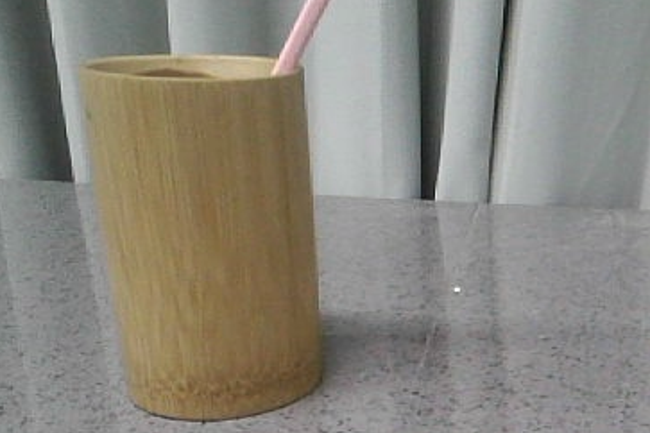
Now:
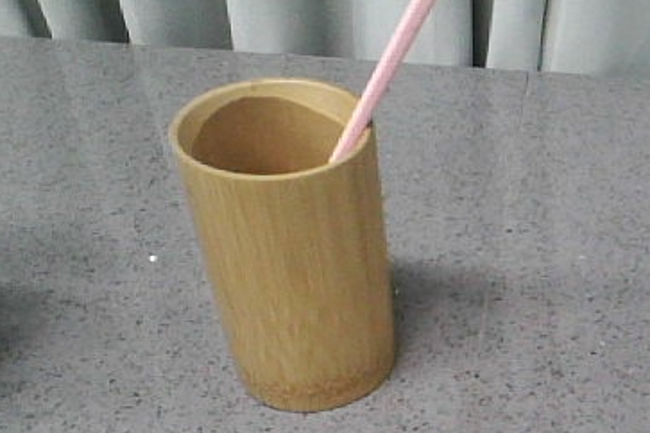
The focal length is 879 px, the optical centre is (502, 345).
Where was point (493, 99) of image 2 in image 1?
[440, 216]
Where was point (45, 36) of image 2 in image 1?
out of view
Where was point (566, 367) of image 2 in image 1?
[520, 387]
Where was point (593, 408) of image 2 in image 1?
[552, 417]
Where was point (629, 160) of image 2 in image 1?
[580, 252]
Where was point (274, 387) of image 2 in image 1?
[169, 382]
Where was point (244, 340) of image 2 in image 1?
[136, 316]
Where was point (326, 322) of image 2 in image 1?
[236, 285]
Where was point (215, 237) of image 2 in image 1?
[111, 164]
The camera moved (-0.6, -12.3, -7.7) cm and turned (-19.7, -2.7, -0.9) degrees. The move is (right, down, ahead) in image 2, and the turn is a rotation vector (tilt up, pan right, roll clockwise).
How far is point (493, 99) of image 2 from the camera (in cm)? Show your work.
Match in image 1: (440, 216)
Lens distortion: small
With the camera's turn undone = (440, 216) rotated by (19.7, 2.7, 0.9) degrees = (482, -123)
Parallax in y = -123 - 99 = -222 px
Pixels from centre = -123 - 345 = -468 px
Depth = (focal length * move down - pixels from centre * move ahead) / parallax = (879 * (-12.3) - (-468) * (-7.7)) / (-222) = (-10811.7 - 3603.6) / (-222) = -14415.3 / (-222) = 64.9 cm
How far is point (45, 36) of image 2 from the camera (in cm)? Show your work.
Match in image 1: out of view, so can't triangulate
Estimated depth ~ 70.8 cm
